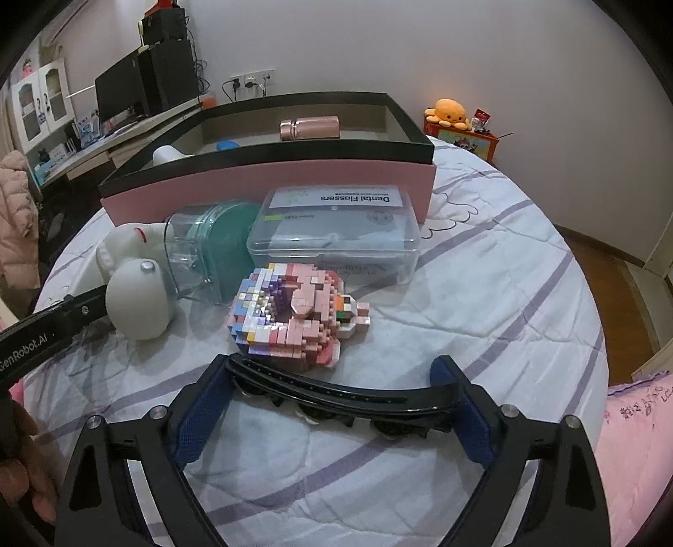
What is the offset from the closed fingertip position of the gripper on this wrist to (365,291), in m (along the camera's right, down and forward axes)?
(0.017, -0.035, 0.007)

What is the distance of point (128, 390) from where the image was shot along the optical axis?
9.9 centimetres

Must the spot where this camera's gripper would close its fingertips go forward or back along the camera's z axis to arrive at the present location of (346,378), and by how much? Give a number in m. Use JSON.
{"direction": "back", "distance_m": 0.022}

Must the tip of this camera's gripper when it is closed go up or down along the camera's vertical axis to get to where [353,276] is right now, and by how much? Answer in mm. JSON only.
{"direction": "up", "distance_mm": 43}

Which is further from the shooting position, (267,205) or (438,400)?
(267,205)

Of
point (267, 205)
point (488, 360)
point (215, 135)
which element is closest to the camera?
point (488, 360)

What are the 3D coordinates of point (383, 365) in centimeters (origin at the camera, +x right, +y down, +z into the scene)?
(2.3, 3.4, 11.0)

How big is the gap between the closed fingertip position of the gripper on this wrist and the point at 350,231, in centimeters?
6.6

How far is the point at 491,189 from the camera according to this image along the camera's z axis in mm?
206

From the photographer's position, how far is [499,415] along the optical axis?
62 mm

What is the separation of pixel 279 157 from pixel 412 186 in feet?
0.283

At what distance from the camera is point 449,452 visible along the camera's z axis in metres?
0.081

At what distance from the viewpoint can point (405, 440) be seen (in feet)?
0.287

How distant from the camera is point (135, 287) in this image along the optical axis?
0.100m

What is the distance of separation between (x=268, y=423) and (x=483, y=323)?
114 mm

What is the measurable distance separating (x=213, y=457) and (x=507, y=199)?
0.958 feet

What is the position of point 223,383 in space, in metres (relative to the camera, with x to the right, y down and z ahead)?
(-0.044, 0.039, 0.095)

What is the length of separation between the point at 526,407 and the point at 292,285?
0.418ft

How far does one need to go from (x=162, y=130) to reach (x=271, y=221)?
112.2 cm

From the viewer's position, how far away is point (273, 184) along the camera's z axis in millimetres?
157

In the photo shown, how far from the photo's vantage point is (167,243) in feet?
0.389

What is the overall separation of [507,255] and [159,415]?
20.9 cm

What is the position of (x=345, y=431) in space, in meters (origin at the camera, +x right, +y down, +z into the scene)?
(0.006, 0.057, 0.092)

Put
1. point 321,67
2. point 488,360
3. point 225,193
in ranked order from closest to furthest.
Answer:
point 488,360 → point 225,193 → point 321,67

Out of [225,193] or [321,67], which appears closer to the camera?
[225,193]

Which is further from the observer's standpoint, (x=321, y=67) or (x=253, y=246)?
(x=321, y=67)

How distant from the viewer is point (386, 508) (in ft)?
0.229
